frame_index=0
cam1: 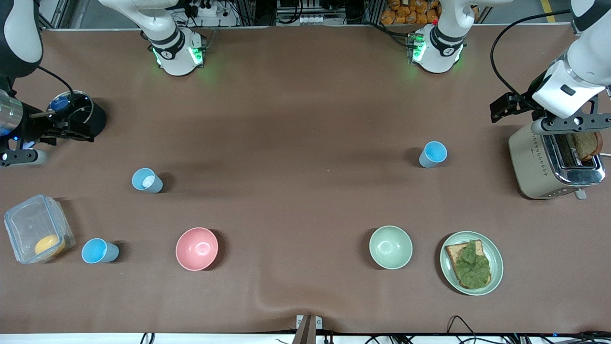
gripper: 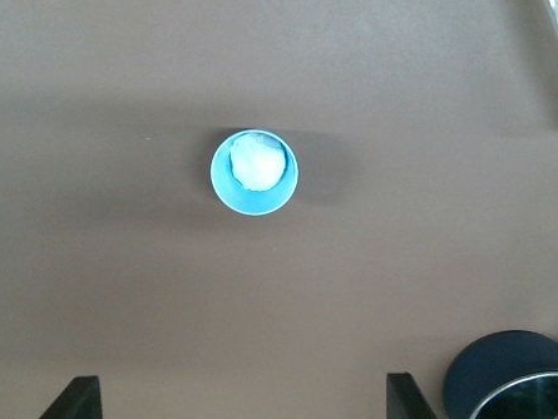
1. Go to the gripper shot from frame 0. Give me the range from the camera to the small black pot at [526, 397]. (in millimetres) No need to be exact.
around 549mm
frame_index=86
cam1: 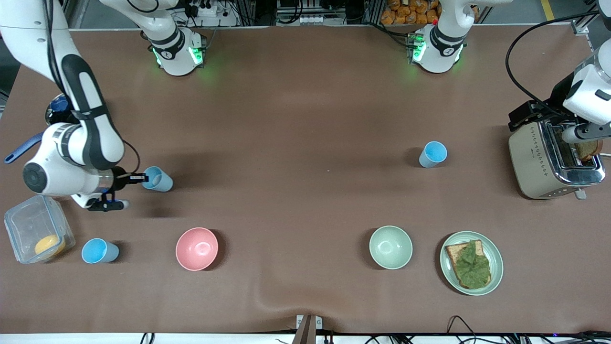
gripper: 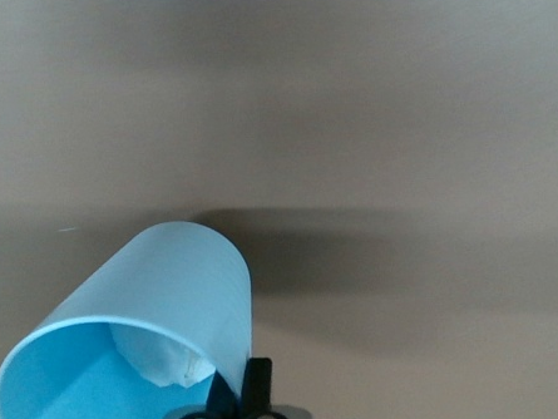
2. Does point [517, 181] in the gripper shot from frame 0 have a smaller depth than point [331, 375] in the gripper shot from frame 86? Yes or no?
no
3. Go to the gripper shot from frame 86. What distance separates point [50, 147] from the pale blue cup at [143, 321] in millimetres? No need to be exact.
around 118mm
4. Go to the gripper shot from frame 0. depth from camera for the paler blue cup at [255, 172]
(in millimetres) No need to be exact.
around 495mm
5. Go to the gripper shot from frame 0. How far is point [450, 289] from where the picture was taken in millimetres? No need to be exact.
around 543mm
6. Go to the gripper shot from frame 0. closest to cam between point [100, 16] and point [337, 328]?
point [100, 16]
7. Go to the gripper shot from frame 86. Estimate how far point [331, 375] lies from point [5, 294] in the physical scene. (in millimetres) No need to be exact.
around 176mm
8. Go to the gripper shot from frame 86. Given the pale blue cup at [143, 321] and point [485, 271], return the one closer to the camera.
the pale blue cup at [143, 321]
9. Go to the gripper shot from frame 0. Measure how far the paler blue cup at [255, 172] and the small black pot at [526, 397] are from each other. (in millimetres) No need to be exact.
around 398mm
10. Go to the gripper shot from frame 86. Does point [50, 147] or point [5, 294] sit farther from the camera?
point [5, 294]
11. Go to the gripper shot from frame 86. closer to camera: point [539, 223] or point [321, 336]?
point [539, 223]
